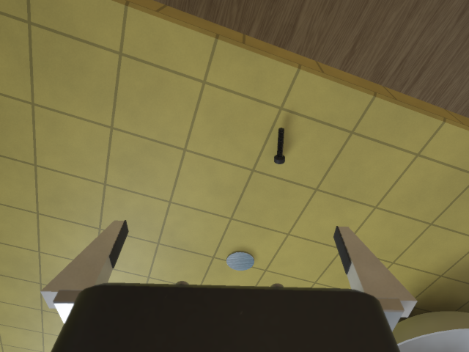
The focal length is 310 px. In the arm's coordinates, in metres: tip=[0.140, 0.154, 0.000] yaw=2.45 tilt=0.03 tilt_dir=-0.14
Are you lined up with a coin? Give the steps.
Coin: pixel (240, 260)
Spot straight below the gripper: (235, 156)
Offset right in the picture ≈ 0.008 m
Offset up in the picture ≈ -0.109 m
Picture right, in the arm's axes = (cos(yaw), sin(yaw)) = (cos(2.45), sin(2.45)) = (-0.770, 0.638)
Picture up, in the arm's axes = (-sin(yaw), cos(yaw)) = (-0.638, -0.770)
Move = offset right × picture right + offset up × picture up = 0.008 × (-0.770, 0.638) + (-0.109) × (-0.638, -0.770) = (0.063, 0.089) m
Goal = tip + move = (0.140, 0.154) + (0.063, 0.089) = (0.203, 0.243) m
Length of the move = √(0.063² + 0.089²) = 0.109 m
Lined up (within 0.02 m)? 0.109 ≥ 0.02, so no
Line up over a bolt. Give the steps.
Bolt: pixel (279, 155)
Spot straight below the gripper: (235, 156)
Offset right in the picture ≈ 0.030 m
Offset up in the picture ≈ 0.006 m
Picture right, in the arm's axes = (cos(yaw), sin(yaw)) = (cos(2.45), sin(2.45)) = (-0.770, 0.638)
Picture up, in the arm's axes = (-sin(yaw), cos(yaw)) = (-0.638, -0.770)
Move = offset right × picture right + offset up × picture up = 0.030 × (-0.770, 0.638) + 0.006 × (-0.638, -0.770) = (-0.027, 0.015) m
Goal = tip + move = (0.140, 0.154) + (-0.027, 0.015) = (0.113, 0.169) m
Length of the move = √((-0.027)² + 0.015²) = 0.031 m
Lined up before moving (within 0.02 m)? 0.031 ≥ 0.02, so no
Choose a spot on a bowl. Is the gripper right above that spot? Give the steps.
Bowl: pixel (431, 327)
Spot straight below the gripper: (235, 156)
Offset right in the picture ≈ 0.179 m
Offset up in the picture ≈ -0.148 m
Picture right, in the arm's axes = (cos(yaw), sin(yaw)) = (cos(2.45), sin(2.45)) = (-0.770, 0.638)
Picture up, in the arm's axes = (-sin(yaw), cos(yaw)) = (-0.638, -0.770)
Move = offset right × picture right + offset up × picture up = 0.179 × (-0.770, 0.638) + (-0.148) × (-0.638, -0.770) = (-0.043, 0.228) m
Goal = tip + move = (0.140, 0.154) + (-0.043, 0.228) = (0.097, 0.382) m
Length of the move = √((-0.043)² + 0.228²) = 0.232 m
Lined up (within 0.02 m)? 0.232 ≥ 0.02, so no
